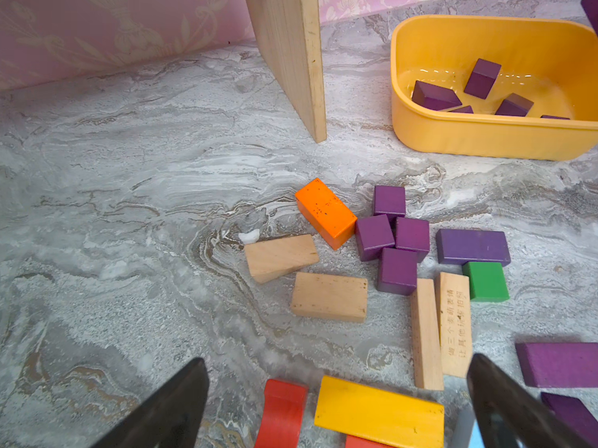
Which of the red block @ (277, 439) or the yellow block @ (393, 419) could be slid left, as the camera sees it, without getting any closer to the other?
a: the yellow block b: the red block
b
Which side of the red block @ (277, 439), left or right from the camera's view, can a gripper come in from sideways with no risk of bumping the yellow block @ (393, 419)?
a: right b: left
b
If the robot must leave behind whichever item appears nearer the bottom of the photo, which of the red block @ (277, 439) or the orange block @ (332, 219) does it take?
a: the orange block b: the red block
a
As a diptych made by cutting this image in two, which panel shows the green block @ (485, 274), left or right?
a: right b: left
a
